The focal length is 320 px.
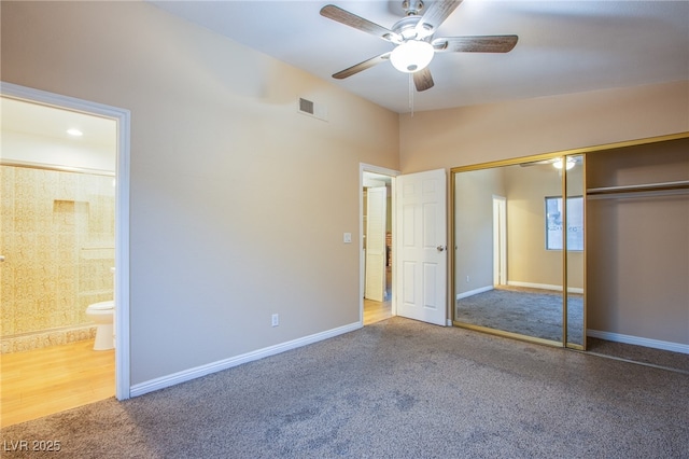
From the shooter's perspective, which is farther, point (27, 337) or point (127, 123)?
point (27, 337)

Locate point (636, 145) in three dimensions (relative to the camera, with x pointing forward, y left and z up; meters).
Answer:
(3.22, -2.92, 0.83)

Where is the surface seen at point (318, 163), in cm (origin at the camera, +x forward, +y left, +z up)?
(355, 29, 73)

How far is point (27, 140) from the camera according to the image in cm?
350

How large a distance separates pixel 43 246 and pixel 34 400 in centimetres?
201

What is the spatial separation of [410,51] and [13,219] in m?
4.34

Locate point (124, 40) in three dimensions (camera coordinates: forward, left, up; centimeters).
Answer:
(230, 157, 135)

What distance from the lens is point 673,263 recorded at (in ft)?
10.4

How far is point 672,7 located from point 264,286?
3583 mm

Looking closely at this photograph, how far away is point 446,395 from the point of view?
236cm

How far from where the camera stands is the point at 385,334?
12.5 ft

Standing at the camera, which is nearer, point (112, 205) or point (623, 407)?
point (623, 407)

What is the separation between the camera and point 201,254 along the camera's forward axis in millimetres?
2682

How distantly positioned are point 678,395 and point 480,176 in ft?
8.86

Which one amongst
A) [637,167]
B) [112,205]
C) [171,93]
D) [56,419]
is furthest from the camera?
[112,205]

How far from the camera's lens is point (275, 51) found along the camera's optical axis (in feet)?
9.82

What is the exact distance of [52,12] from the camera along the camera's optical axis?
6.66 feet

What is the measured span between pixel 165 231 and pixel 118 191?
41 centimetres

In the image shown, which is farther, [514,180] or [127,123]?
[514,180]

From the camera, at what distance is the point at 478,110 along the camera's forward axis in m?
3.96

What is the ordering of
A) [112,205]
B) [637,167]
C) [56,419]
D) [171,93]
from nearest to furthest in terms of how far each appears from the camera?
[56,419], [171,93], [637,167], [112,205]

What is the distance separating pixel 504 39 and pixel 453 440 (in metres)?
2.40

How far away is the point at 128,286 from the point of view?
2301 mm
